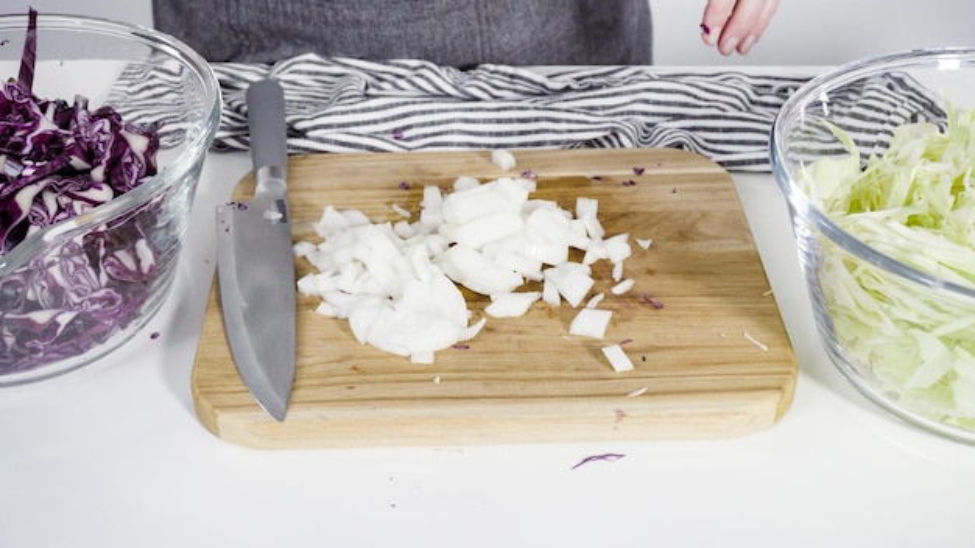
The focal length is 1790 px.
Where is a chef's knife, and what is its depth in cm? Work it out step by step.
Location: (260, 260)
Edges: (260, 403), (263, 80)
Span in pixels = sqrt((263 - 260)**2 + (403 - 80)**2) = 323 px
True span ~ 23.6 cm
Distance = focal length * true span / span in pixels = 1790 * 23.6 / 323 = 130.8 cm
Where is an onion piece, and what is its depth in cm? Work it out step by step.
Location: (511, 304)
Edges: (485, 310), (541, 296)
Span in pixels = sqrt((541 - 485)**2 + (310 - 296)**2) = 58 px
True span ~ 4.2 cm
Distance = focal length * true span / span in pixels = 1790 * 4.2 / 58 = 129.6 cm
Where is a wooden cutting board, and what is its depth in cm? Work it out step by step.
Location: (533, 351)
Edges: (197, 355), (771, 299)
Span in pixels = sqrt((771 - 197)**2 + (355 - 299)**2) = 577 px
True span ~ 40.5 cm
Distance = focal length * true span / span in pixels = 1790 * 40.5 / 577 = 125.6 cm
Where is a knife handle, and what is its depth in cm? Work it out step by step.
Location: (268, 128)
Edges: (263, 80), (276, 178)
Span in pixels = sqrt((276 - 263)**2 + (178 - 80)**2) = 99 px
True span ~ 7.9 cm
Distance = focal length * true span / span in pixels = 1790 * 7.9 / 99 = 142.8 cm
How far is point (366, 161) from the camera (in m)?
1.456
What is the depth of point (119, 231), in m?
1.212
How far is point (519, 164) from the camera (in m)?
1.459
